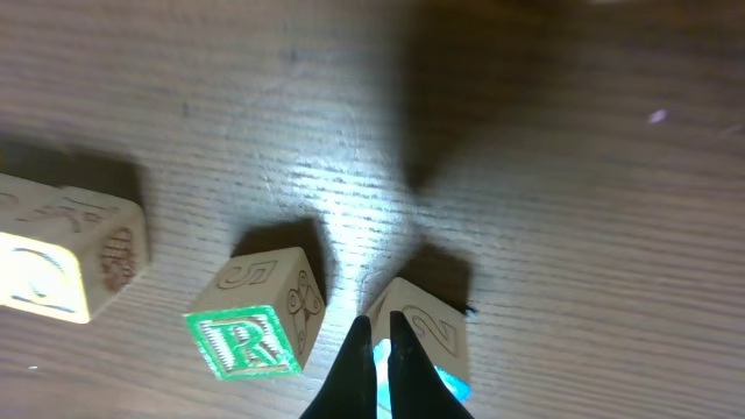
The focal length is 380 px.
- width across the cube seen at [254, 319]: 0.04 meters
